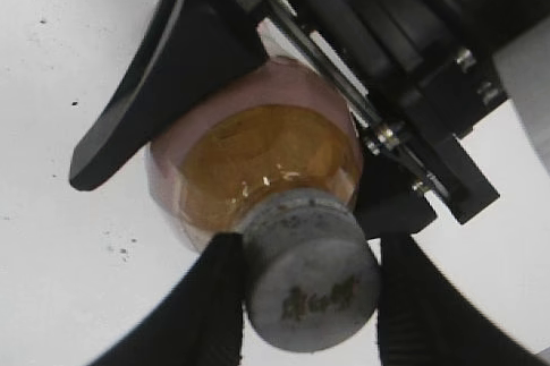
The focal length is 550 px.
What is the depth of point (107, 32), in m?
0.28
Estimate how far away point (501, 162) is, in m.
0.39
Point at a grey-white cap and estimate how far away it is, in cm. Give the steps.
Location: (312, 294)
Edge pixels: (304, 190), (318, 349)
Size in the image = sqrt((318 - 304)^2 + (349 - 190)^2) = 160 px
Real size: about 3.3 cm
Distance = focal length * real size / size in the image = 550 * 3.3 / 160 = 11.3 cm
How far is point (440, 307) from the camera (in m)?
0.09
